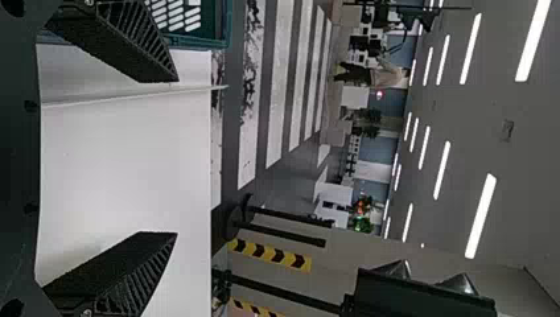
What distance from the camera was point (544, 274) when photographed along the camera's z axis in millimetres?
2401

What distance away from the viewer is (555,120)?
2602 mm

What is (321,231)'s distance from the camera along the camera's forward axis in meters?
3.072

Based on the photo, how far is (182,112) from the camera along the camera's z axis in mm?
567

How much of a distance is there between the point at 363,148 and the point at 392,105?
254.2cm

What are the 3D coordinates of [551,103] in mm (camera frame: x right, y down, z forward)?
(2578, -509, 2702)

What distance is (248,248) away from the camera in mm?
2660

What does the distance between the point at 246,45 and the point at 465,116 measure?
4486 millimetres

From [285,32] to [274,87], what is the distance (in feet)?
2.239

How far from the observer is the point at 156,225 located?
545mm

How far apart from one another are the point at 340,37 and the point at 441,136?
322.8 cm

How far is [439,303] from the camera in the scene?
1547 mm

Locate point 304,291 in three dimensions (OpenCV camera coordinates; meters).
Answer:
(0.216, 1.198, 2.546)

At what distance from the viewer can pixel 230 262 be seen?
2.758 meters

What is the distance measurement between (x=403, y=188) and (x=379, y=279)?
9.501 meters

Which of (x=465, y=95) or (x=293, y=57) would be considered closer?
(x=293, y=57)

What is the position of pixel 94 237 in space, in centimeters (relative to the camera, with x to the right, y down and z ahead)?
(-27.3, 11.8, 41.8)

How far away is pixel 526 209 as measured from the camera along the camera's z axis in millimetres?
2787

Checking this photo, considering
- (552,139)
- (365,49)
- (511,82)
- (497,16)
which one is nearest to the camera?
(552,139)

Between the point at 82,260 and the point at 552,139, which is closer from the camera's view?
the point at 82,260

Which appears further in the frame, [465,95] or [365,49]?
[365,49]

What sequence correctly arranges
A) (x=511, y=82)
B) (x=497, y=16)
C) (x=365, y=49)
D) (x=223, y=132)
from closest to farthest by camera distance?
(x=223, y=132) → (x=511, y=82) → (x=497, y=16) → (x=365, y=49)

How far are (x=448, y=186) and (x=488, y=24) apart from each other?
112.83 inches
